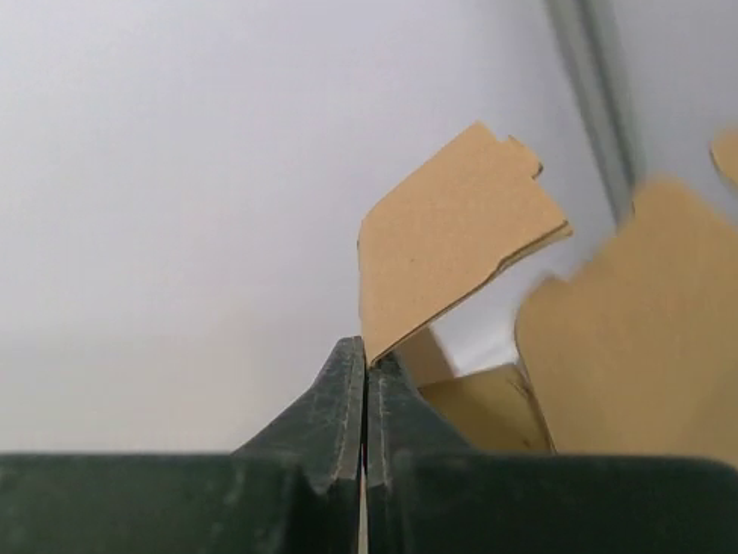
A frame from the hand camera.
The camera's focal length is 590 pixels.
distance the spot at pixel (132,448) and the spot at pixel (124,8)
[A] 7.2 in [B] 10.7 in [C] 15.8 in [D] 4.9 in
[C]
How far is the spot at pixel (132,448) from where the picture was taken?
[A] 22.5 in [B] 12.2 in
[A]
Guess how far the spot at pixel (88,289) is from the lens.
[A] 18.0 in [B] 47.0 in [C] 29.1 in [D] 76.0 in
[A]
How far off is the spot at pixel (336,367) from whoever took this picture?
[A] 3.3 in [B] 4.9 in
[B]
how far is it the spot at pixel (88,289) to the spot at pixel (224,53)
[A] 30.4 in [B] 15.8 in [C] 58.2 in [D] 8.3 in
[D]
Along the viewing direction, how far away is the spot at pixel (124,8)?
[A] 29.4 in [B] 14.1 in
[B]
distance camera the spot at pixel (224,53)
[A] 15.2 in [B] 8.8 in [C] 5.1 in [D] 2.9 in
[A]
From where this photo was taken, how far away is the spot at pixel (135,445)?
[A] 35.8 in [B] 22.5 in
[B]
